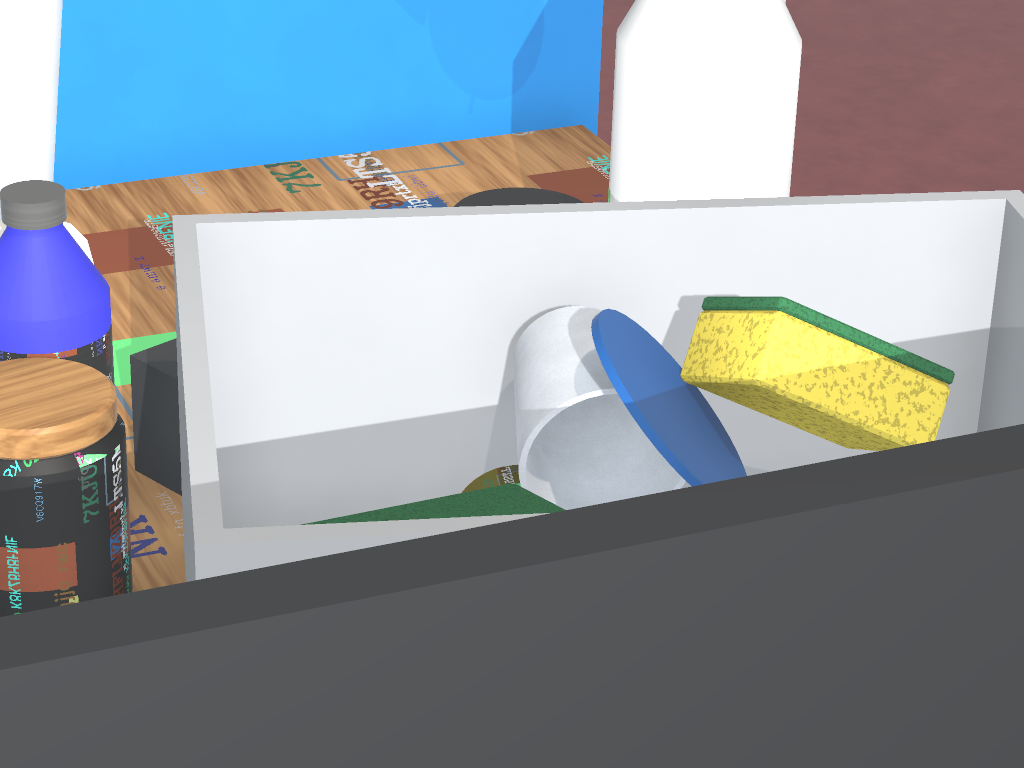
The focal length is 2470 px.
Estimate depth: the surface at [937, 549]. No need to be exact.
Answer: 59 cm
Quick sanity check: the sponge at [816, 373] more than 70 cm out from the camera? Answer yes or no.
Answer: Yes
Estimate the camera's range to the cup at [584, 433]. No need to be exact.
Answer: 114 cm
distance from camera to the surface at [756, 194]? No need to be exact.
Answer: 117 cm
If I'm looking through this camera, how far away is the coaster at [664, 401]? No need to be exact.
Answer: 104 cm
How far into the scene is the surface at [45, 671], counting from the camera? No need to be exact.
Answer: 50 cm
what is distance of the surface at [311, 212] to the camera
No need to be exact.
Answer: 112 cm
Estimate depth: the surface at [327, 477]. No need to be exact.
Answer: 118 cm
